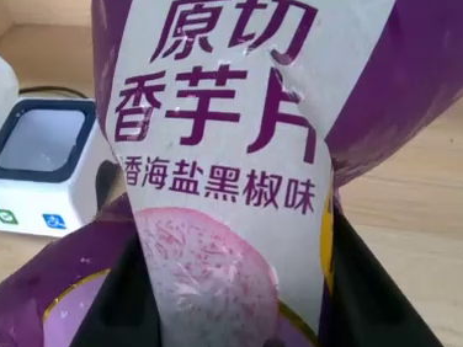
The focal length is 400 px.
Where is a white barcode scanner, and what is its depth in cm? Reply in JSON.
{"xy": [44, 179], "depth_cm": 31.1}
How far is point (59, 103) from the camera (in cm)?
35.7
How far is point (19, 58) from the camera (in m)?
0.557
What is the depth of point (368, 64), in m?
0.080
